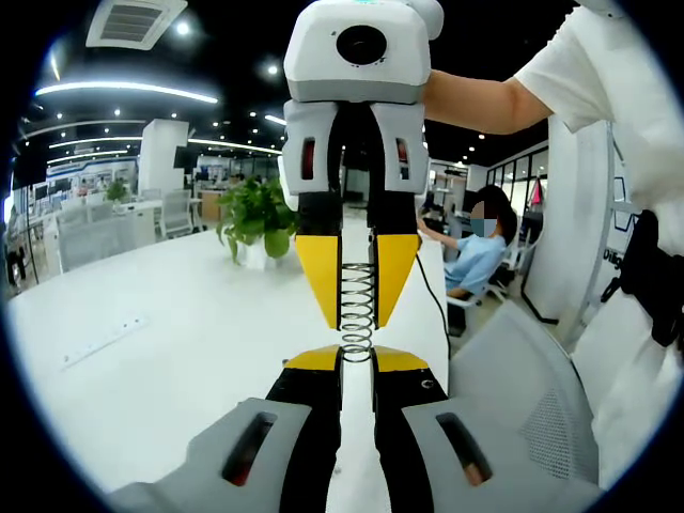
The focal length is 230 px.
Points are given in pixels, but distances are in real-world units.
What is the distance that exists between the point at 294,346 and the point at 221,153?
6.637 m

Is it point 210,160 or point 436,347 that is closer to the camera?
point 436,347

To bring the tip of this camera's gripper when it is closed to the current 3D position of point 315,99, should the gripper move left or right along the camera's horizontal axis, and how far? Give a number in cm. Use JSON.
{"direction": "left", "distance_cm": 2.3}

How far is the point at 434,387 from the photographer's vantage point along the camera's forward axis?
2.70 inches

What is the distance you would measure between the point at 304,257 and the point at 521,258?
267.7 cm

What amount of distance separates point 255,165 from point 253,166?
0.068 m

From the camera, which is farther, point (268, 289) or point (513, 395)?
point (268, 289)

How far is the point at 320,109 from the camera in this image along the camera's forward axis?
0.108 metres

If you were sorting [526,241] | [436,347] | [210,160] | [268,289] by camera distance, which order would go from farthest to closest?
1. [210,160]
2. [526,241]
3. [268,289]
4. [436,347]

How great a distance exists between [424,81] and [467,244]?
1232 millimetres

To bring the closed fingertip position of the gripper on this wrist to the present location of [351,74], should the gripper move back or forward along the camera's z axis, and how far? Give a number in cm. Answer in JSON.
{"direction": "back", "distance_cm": 3.0}

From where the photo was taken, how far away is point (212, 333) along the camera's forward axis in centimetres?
36.0

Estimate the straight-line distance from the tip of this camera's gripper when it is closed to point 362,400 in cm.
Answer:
23.0

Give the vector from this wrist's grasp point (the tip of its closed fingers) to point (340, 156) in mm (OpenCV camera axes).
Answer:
(-9, -109, 1)

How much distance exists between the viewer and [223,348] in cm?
33.1

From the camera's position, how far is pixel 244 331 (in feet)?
1.284

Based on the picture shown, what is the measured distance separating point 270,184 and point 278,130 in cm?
591.8

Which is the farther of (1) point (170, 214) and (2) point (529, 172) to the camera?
(2) point (529, 172)

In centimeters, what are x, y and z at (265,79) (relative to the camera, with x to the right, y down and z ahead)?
(-153.7, -306.3, 300.5)

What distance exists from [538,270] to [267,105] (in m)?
5.818

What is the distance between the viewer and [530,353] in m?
0.211

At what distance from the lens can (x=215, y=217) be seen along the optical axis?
391.0 cm

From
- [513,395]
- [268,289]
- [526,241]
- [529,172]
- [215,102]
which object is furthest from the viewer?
[529,172]

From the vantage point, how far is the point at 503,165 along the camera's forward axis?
464.7cm

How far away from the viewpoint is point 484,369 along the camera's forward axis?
0.890 ft

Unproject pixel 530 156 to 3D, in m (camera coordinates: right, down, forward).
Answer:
(3.770, -1.955, 3.324)

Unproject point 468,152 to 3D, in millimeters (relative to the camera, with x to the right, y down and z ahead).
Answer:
(3276, -2714, 5273)
